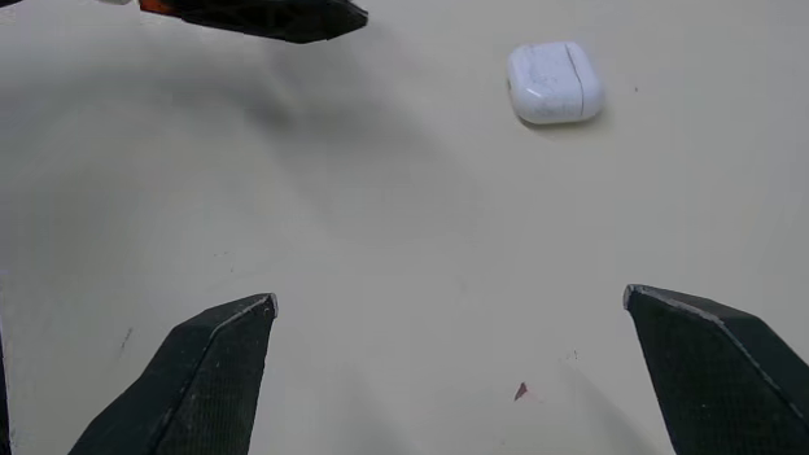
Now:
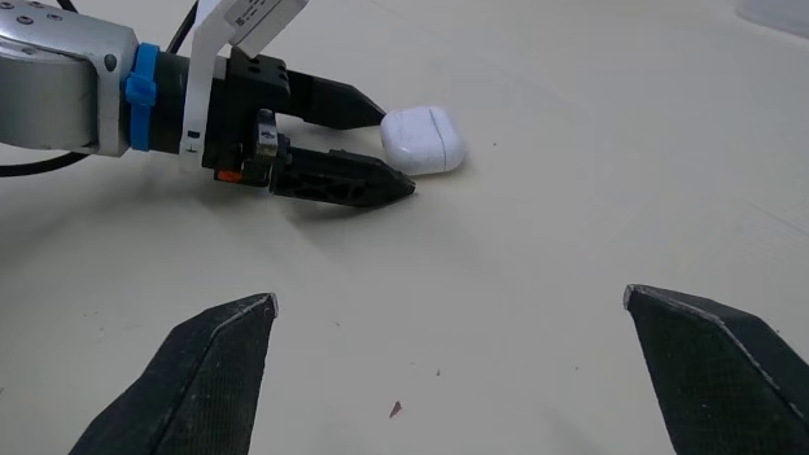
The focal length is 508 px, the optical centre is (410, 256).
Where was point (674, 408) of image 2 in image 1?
on the gripper
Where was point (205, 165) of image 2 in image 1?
moved
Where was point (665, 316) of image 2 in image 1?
on the gripper
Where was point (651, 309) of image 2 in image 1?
on the gripper
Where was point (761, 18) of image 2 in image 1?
out of view
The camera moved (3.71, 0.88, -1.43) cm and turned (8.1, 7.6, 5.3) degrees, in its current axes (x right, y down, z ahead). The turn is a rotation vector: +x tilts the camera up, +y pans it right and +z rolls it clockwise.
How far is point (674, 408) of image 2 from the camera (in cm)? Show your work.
In image 1: it moves with the camera, so can't triangulate
Depth by eye ≈ 8.6 cm
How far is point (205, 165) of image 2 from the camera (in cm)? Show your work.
In image 1: it moved, so can't triangulate
Depth by eye ≈ 25.0 cm
